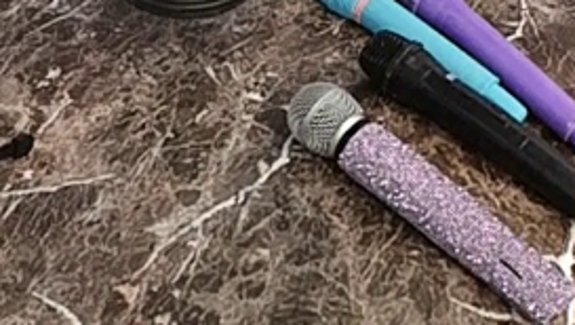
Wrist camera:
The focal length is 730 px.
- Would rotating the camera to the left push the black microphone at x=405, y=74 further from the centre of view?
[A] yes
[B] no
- [A]
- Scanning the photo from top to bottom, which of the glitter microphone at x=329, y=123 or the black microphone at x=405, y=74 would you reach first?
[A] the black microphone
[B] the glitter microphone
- [A]
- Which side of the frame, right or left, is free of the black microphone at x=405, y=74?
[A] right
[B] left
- [B]
